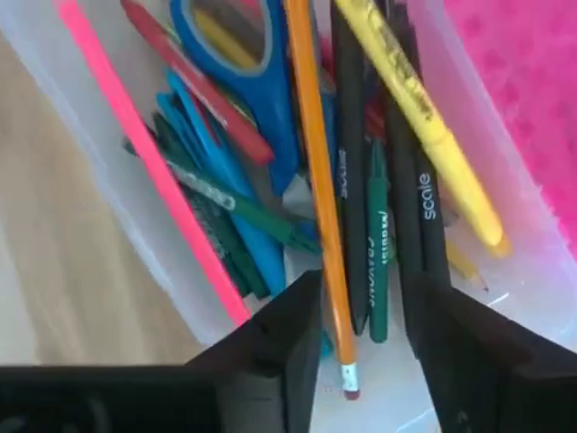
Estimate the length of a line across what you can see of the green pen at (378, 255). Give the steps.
Real size ~ 8.3 cm
Opposite edges: (377, 138), (380, 342)
Size in pixels = sqrt((380 - 377)**2 + (342 - 138)**2) = 204 px
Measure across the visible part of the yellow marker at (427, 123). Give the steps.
Real size ~ 1.1 cm
Opposite edges: (414, 131), (441, 115)
Size in pixels = sqrt((441 - 414)**2 + (131 - 115)**2) = 31 px
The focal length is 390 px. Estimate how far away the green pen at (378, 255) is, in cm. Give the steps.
Depth = focal length * real size / size in pixels = 390 * 8.3 / 204 = 15.9 cm
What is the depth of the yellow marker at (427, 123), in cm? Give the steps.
Depth = focal length * real size / size in pixels = 390 * 1.1 / 31 = 13.8 cm
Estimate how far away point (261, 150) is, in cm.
14.3
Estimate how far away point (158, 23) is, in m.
0.15
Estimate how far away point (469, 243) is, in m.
0.17
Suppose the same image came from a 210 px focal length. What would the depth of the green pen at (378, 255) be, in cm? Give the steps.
Depth = focal length * real size / size in pixels = 210 * 8.3 / 204 = 8.5 cm
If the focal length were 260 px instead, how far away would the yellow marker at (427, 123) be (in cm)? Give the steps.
Depth = focal length * real size / size in pixels = 260 * 1.1 / 31 = 9.2 cm
